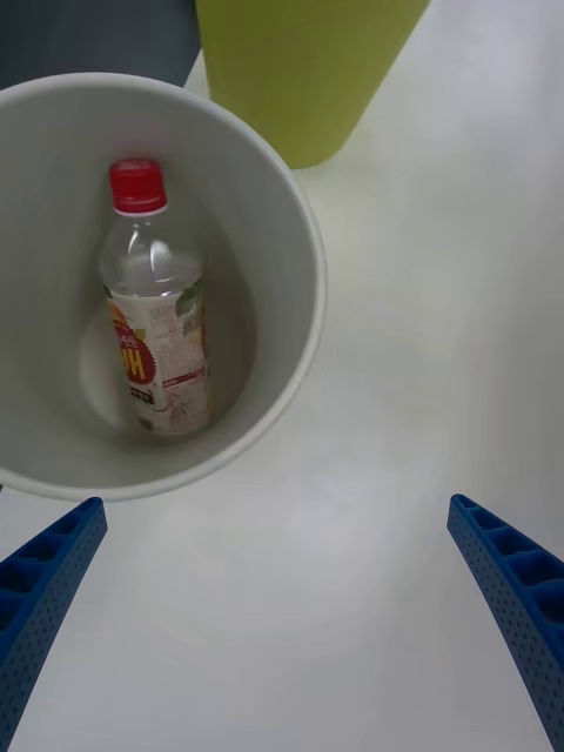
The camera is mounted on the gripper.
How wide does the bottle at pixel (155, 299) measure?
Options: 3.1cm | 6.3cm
6.3cm
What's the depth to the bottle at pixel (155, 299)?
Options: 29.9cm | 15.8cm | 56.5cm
29.9cm
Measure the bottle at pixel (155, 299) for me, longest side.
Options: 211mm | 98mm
211mm
